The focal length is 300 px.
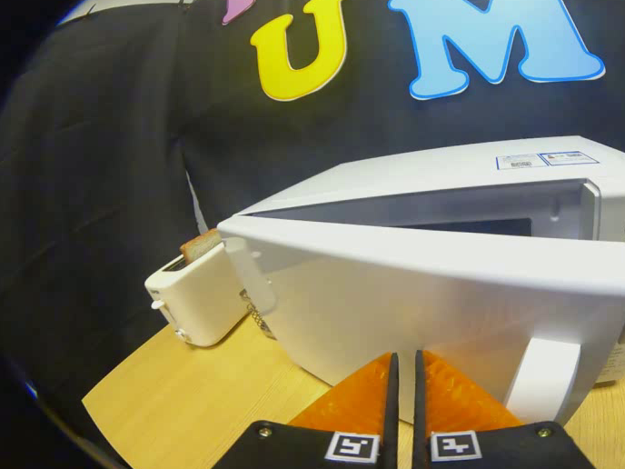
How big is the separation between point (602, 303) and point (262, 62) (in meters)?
0.818

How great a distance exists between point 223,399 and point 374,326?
1.120 ft

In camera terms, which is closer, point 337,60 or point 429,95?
point 429,95

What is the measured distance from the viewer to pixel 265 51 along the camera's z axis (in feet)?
2.043

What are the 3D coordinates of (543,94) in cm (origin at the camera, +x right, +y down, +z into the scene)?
(34.2, -27.1, 31.7)

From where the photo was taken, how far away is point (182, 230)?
976mm

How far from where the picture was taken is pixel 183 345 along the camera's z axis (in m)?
0.531

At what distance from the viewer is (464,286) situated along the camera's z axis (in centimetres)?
9.6

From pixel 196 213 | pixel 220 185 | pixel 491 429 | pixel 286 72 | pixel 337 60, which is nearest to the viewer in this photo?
pixel 491 429

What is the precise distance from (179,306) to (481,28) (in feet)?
2.406

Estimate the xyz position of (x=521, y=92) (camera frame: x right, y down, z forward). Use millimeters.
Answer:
(313, -276, 341)

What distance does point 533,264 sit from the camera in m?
0.079

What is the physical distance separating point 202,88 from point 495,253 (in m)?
0.988

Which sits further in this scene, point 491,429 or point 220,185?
point 220,185

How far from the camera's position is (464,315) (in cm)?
10.3

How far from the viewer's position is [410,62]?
43.9 cm

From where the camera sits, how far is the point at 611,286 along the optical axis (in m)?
0.055
